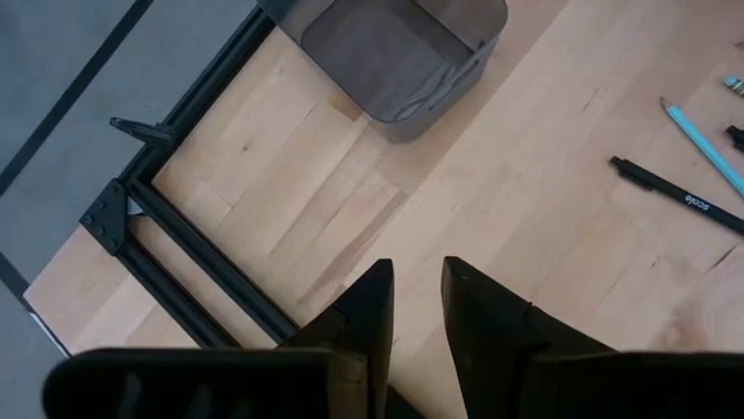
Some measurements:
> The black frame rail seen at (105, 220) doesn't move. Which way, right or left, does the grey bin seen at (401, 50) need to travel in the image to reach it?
left
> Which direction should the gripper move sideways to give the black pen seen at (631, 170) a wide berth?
left
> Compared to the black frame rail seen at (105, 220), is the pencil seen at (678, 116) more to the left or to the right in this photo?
right
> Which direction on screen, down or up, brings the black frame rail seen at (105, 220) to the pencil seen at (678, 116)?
up
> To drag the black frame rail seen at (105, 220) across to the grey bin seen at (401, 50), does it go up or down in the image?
up
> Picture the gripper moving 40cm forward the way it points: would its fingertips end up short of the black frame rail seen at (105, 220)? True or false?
false
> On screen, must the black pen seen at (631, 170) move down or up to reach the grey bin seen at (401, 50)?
up
